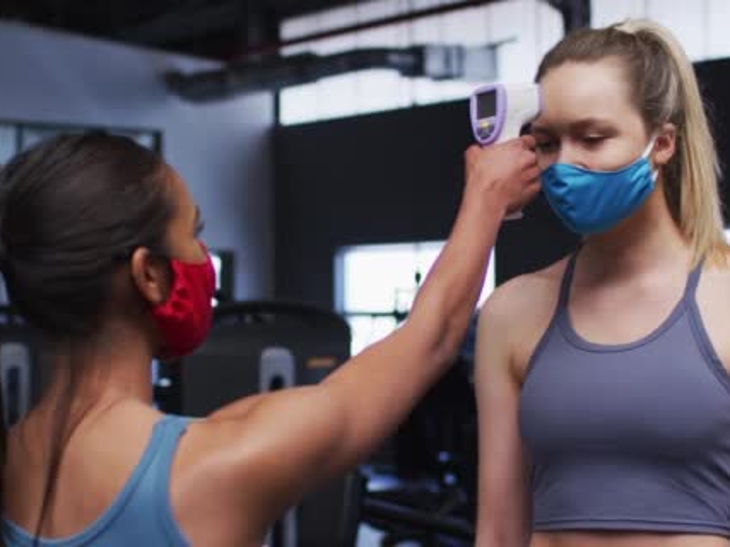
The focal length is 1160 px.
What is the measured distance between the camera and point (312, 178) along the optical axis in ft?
36.8

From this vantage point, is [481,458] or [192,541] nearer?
[192,541]

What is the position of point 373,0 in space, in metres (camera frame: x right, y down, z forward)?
(0.08, -2.63, 11.18)

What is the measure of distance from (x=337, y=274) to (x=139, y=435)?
9786 millimetres

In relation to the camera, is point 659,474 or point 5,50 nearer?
point 659,474

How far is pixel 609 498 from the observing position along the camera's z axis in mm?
1394

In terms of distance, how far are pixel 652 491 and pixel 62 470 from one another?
70 centimetres

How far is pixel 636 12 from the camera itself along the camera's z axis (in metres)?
8.41

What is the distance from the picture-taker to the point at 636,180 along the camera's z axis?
55.0 inches

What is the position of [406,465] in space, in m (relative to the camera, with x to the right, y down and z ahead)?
(0.25, 1.16, 6.99)

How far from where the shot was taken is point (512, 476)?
5.03 feet

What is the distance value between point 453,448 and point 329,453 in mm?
5416

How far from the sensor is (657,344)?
140cm

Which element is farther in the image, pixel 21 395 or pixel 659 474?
pixel 21 395

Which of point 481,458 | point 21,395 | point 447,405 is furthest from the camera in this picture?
point 447,405

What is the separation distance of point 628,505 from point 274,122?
1061 cm

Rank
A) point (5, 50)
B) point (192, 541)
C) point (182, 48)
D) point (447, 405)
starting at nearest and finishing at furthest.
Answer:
point (192, 541) → point (447, 405) → point (5, 50) → point (182, 48)

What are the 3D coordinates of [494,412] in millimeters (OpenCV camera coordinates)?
(173, 186, 1545)

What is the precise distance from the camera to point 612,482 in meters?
1.39

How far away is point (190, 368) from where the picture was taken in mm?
2548

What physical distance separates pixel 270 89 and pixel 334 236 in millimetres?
1495

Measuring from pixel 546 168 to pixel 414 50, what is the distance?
323 inches

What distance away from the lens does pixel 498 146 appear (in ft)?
4.17
